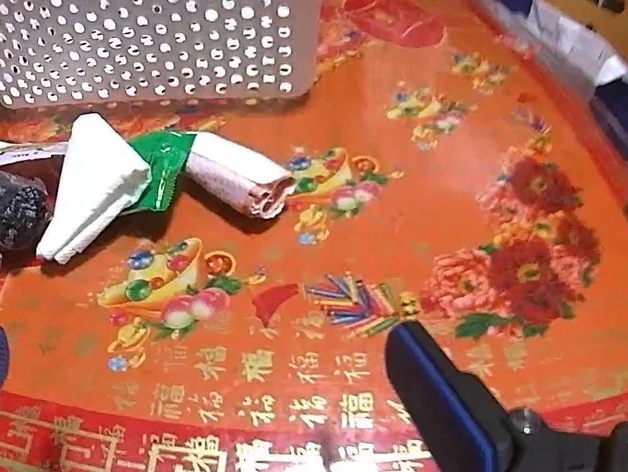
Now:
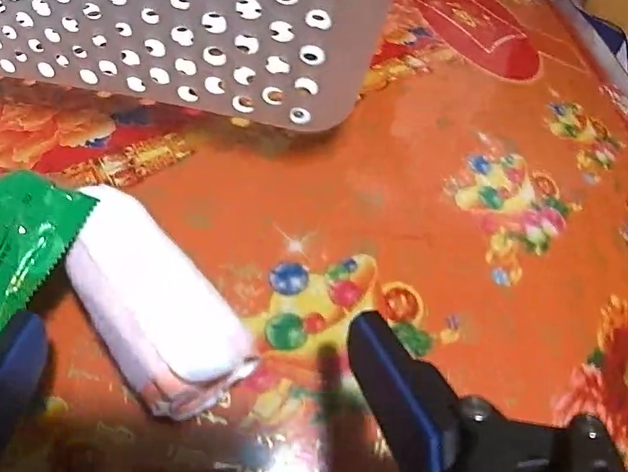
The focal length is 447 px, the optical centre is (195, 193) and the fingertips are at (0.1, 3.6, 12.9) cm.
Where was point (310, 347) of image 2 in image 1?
[320, 189]
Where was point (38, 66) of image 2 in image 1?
[126, 90]
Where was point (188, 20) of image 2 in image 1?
[212, 48]
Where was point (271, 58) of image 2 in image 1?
[264, 57]
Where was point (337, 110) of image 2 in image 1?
[305, 80]
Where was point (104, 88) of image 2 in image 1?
[166, 97]
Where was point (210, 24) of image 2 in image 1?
[228, 46]
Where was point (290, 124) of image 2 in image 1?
[280, 94]
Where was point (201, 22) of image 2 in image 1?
[221, 47]
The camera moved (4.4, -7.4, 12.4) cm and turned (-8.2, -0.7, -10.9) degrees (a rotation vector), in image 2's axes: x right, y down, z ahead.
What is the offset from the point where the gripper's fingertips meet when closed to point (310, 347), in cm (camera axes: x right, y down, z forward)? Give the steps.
In image 1: (320, 189)
Lens distortion: noticeable, but triangulation still works here
Without the rotation = (320, 189) rotated by (8.2, 0.7, 10.9) degrees = (331, 149)
Disparity in y = 149 - 347 = -198 px
Pixels from centre = 149 - 193 = -44 px
Depth = (focal length * move down - pixels from centre * move ahead) / disparity = (447 * (-7.4) - (-44) * 12.4) / (-198) = (-3307.8 - (-545.6)) / (-198) = -2762.2 / (-198) = 14.0 cm
Right of the camera ~ 3.8 cm
Down from the camera ~ 5.1 cm
Offset = (right, down, depth) - fingertips = (3.8, 5.1, 14.0) - (0.1, 3.6, 12.9) = (3.7, 1.5, 1.1) cm
Between the fingers? maybe
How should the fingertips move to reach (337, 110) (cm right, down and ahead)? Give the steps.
In image 1: (305, 80)
Lens distortion: small
Without the rotation = (305, 80) rotated by (8.2, 0.7, 10.9) degrees = (342, 34)
Disparity in y = 34 - 110 = -76 px
Pixels from centre = 34 - 193 = -159 px
Depth = (focal length * move down - pixels from centre * move ahead) / disparity = (447 * (-7.4) - (-159) * 12.4) / (-76) = (-3307.8 - (-1971.6)) / (-76) = -1336.2 / (-76) = 17.6 cm
Right of the camera ~ 5.8 cm
Down from the camera ~ -3.5 cm
Offset = (right, down, depth) - fingertips = (5.8, -3.5, 17.6) - (0.1, 3.6, 12.9) = (5.7, -7.1, 4.7) cm
Between the fingers? no
